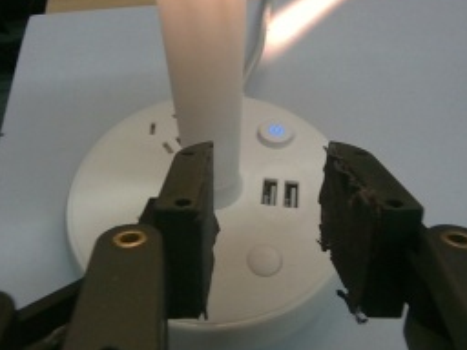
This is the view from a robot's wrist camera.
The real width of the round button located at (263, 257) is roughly 1.2 centimeters.
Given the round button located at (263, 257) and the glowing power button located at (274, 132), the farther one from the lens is the glowing power button.
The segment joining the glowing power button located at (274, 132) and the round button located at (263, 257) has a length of 6.1 centimeters.
